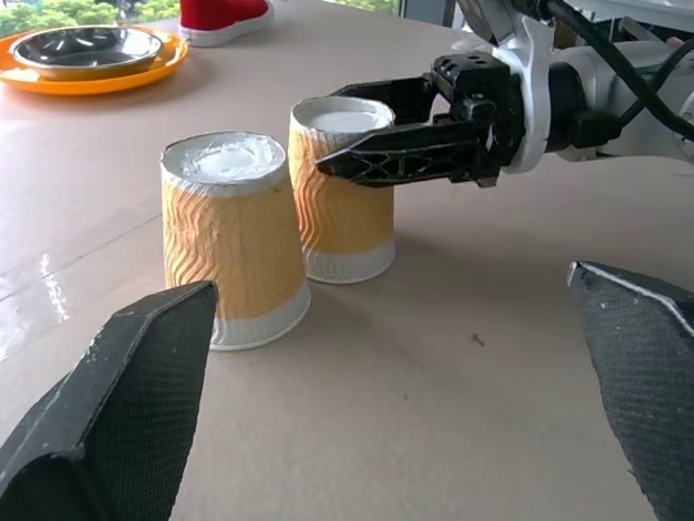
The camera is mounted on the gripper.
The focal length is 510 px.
Please estimate how far the point at (683, 326) lies from the point at (622, 109). In mm, please.
=> The Euclidean distance from the point at (683, 326) to the point at (622, 109) measures 229 mm.
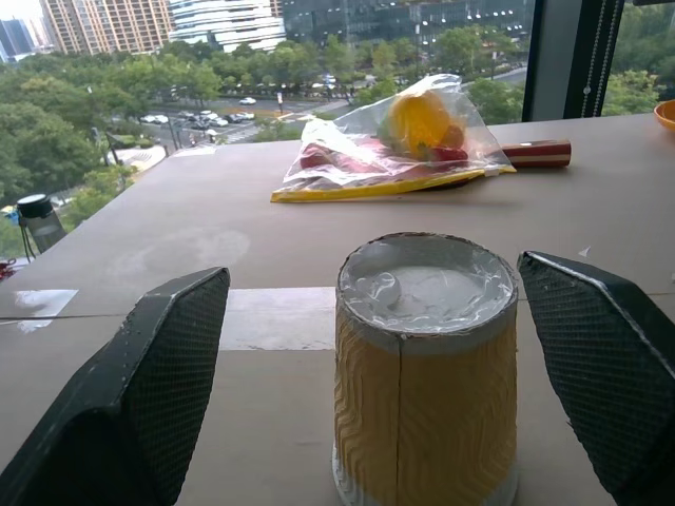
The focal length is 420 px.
Please estimate how far the point at (261, 209) lies from the point at (347, 139). In mm, please.
=> The Euclidean distance from the point at (261, 209) to the point at (347, 139) measures 126 mm.
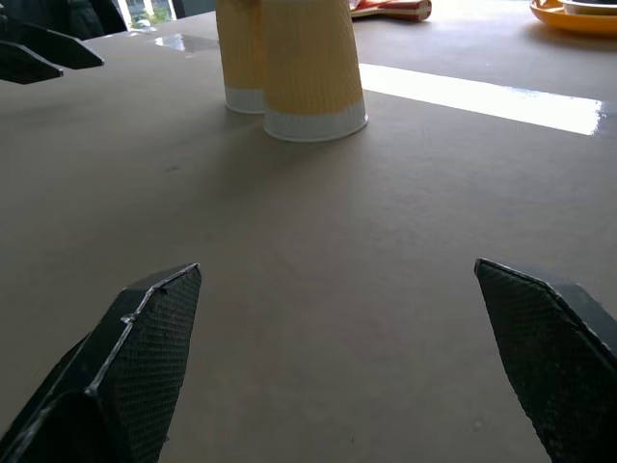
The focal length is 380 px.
Please estimate how far the point at (369, 146) lies from the point at (255, 87). In mm, please.
=> The Euclidean distance from the point at (369, 146) to the point at (255, 87) measures 104 mm.
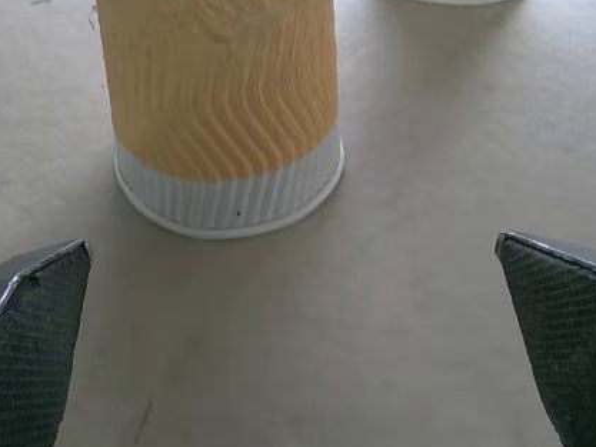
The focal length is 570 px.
Please estimate how far the point at (470, 57) lies from the point at (159, 54). In mm, please.
=> The Euclidean distance from the point at (470, 57) to the point at (159, 54) measures 143 mm.
